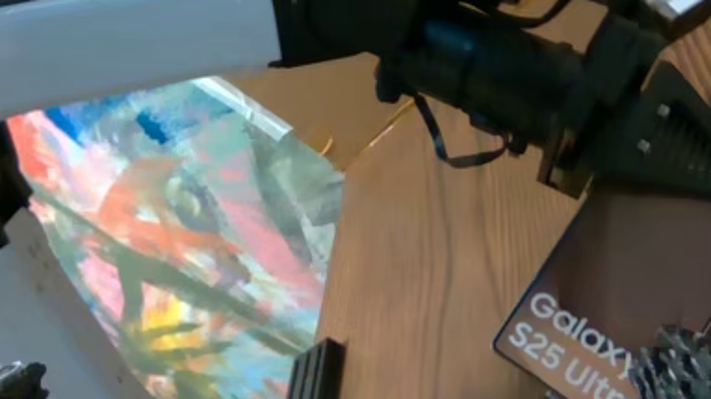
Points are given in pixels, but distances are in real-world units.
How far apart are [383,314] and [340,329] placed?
70 millimetres

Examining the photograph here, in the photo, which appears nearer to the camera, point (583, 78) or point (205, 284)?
point (583, 78)

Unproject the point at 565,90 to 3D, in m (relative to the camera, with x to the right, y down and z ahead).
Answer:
(0.105, -0.055, 0.306)

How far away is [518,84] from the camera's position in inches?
12.30

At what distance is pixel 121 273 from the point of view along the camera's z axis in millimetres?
1180

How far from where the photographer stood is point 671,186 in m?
0.30

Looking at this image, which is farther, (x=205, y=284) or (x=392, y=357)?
(x=205, y=284)

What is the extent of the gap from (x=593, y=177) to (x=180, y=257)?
93.4 cm

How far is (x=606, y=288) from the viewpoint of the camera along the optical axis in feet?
1.00

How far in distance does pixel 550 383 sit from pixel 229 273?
90.5cm

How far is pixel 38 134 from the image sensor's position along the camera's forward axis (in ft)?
3.17

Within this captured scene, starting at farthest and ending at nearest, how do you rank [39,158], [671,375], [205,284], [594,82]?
[205,284]
[39,158]
[594,82]
[671,375]

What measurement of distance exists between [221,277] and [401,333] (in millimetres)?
675

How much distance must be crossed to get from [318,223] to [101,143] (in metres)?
0.38

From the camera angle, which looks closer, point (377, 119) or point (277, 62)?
point (277, 62)

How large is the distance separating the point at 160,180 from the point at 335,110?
0.35 meters

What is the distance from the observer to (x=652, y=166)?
303mm

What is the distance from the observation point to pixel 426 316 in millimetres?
529

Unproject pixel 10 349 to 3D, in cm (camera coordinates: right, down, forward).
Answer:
(-19.7, 8.6, 33.5)

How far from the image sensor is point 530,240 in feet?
1.54

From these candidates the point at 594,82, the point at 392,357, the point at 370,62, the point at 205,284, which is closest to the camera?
the point at 594,82

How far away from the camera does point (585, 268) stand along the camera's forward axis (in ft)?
1.01

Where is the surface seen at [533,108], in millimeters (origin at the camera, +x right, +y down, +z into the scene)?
(91, -47, 312)
